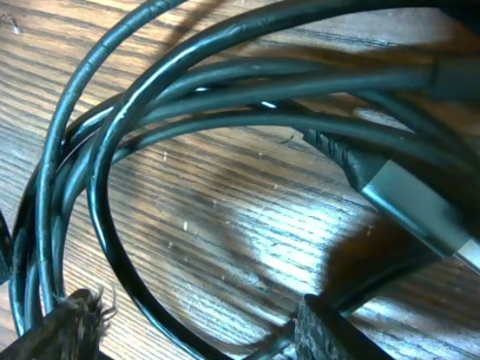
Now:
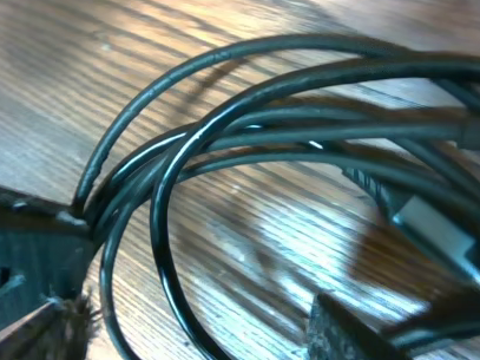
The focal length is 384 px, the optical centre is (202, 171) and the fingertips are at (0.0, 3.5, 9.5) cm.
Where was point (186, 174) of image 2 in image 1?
[124, 151]
